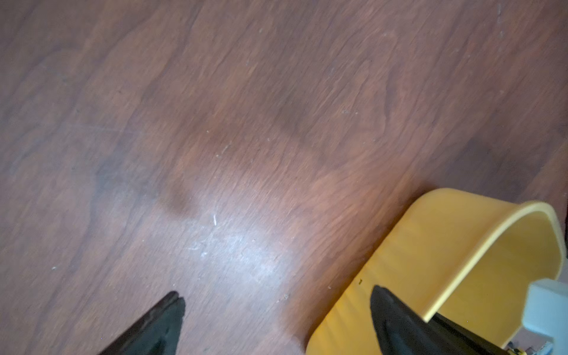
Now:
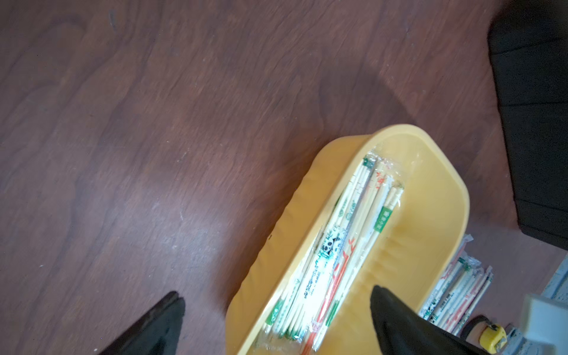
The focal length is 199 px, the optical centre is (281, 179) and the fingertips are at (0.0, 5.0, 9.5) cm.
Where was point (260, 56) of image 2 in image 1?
[326, 33]
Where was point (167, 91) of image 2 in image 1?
[212, 68]
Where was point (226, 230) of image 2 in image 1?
[262, 238]
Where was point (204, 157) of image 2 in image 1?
[247, 153]
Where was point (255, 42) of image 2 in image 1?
[324, 13]
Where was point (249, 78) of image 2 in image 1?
[311, 59]
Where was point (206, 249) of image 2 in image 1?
[238, 258]
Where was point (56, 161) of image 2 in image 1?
[76, 146]
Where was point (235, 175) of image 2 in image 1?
[280, 177]
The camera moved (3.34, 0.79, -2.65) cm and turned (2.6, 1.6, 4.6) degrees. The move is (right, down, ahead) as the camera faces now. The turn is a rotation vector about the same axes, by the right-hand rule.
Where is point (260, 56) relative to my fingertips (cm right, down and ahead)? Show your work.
In image 1: (326, 33)
Lens distortion: small
Without the rotation = (326, 33) rotated by (-2.6, -1.6, -4.6) degrees = (308, 44)
Parallax in x = 308 - 260 = 48 px
Pixels from centre = 308 - 281 = 27 px
Depth = (focal length * move right - pixels from centre * move ahead) / parallax = (199 * 3.34 - 27 * (-2.65)) / 48 = (664.66 - (-71.55)) / 48 = 736.21 / 48 = 15.3 cm
Right of the camera ≈ -1.6 cm
Down from the camera ≈ -8.8 cm
Offset = (right, down, depth) - fingertips = (-1.6, -8.8, 15.3) - (0.0, 5.0, 9.5) = (-1.6, -13.8, 5.8) cm
Between the fingers? no
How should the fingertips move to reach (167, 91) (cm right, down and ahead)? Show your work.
In image 1: (212, 68)
Lens distortion: small
Without the rotation = (212, 68) rotated by (-2.6, -1.6, -4.6) degrees = (199, 84)
Parallax in x = 199 - 167 = 32 px
Pixels from centre = 199 - 281 = -82 px
Depth = (focal length * move right - pixels from centre * move ahead) / parallax = (199 * 3.34 - (-82) * (-2.65)) / 32 = (664.66 - 217.3) / 32 = 447.36 / 32 = 14.0 cm
Right of the camera ≈ -8.0 cm
Down from the camera ≈ -5.8 cm
Offset = (right, down, depth) - fingertips = (-8.0, -5.8, 14.0) - (0.0, 5.0, 9.5) = (-8.0, -10.8, 4.5) cm
Between the fingers? no
